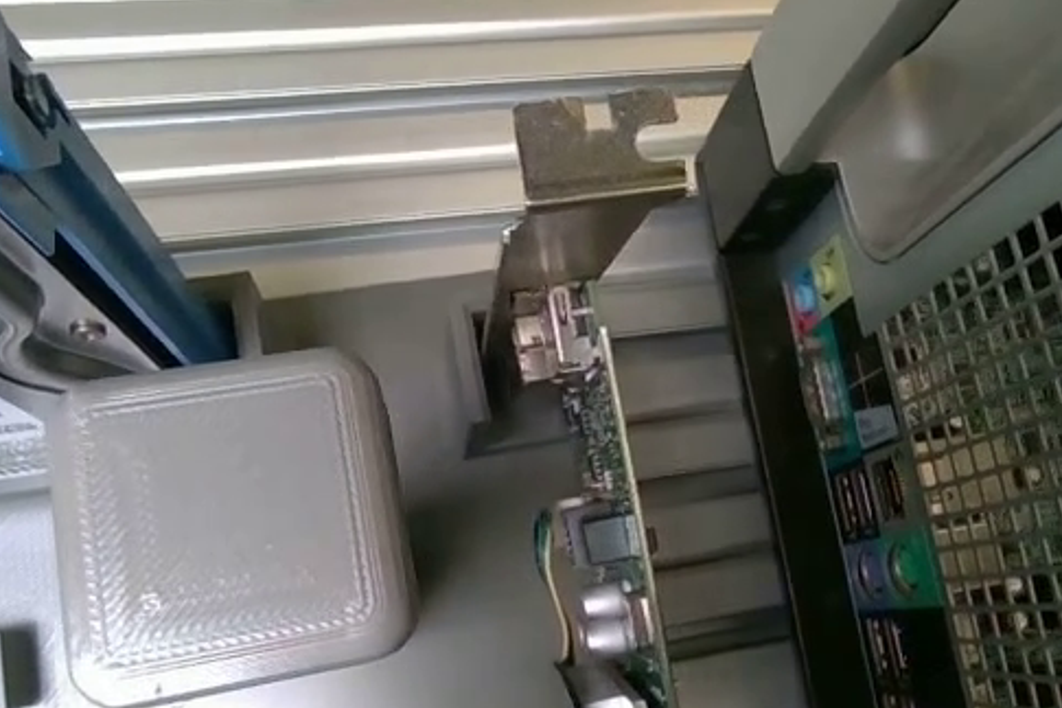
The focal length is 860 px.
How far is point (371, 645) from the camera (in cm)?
7.4
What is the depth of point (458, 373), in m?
0.221
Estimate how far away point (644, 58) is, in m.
0.258
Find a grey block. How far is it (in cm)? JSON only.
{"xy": [241, 520], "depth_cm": 7.4}
